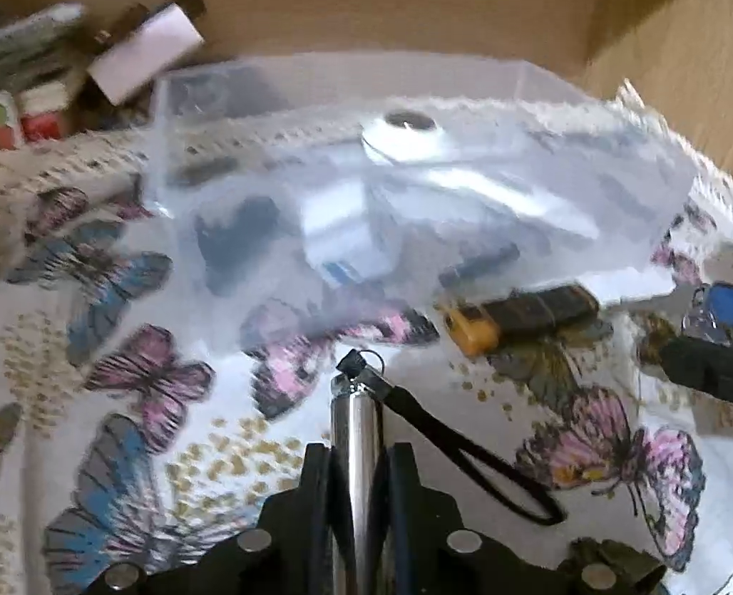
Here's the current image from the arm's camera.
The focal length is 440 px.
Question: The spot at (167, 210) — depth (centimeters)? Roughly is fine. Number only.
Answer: 11

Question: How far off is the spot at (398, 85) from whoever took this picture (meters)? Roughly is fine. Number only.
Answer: 0.29

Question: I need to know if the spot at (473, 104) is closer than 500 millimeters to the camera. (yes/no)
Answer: yes

